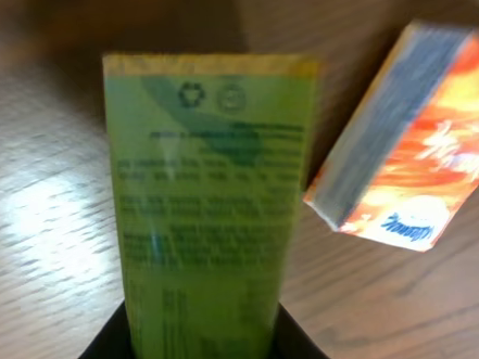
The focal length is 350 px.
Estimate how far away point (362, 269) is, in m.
0.18
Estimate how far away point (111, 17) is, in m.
0.10
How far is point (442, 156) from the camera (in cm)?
12.7
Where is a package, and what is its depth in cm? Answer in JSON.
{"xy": [451, 103], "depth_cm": 11.8}
